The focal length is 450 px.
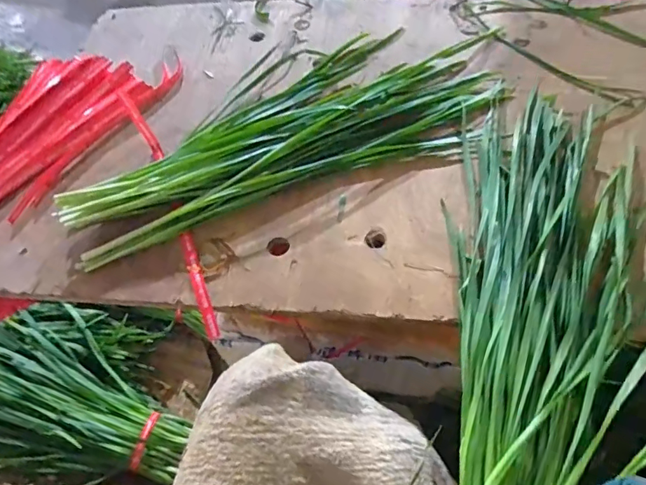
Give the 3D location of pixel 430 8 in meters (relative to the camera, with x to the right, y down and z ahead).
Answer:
(0.154, -0.336, 0.649)

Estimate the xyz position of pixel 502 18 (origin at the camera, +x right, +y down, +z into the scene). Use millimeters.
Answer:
(247, -307, 621)

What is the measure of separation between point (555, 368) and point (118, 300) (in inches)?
15.48

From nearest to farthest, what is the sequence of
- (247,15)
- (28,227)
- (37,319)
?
(28,227)
(247,15)
(37,319)

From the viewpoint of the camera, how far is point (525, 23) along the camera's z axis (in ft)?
2.02

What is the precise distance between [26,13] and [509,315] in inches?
77.82

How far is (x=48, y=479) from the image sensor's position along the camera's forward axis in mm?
659

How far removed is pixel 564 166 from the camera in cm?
47.0

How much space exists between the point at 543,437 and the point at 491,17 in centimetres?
54.7

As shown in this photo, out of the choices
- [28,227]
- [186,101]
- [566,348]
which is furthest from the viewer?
[186,101]

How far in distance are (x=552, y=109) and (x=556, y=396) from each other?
33.8cm

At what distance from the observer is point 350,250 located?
448mm

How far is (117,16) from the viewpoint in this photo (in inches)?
28.04

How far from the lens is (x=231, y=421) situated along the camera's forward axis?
34.1 centimetres

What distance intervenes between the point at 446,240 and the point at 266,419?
23.5cm

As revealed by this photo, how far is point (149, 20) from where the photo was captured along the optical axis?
687 millimetres

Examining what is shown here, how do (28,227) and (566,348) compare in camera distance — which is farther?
(28,227)

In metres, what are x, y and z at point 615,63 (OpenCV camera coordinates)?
(0.356, -0.218, 0.550)

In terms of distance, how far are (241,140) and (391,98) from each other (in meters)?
0.18

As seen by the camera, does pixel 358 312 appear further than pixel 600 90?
No

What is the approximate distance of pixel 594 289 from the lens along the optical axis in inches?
15.57

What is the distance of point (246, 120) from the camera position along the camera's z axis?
53.9 centimetres
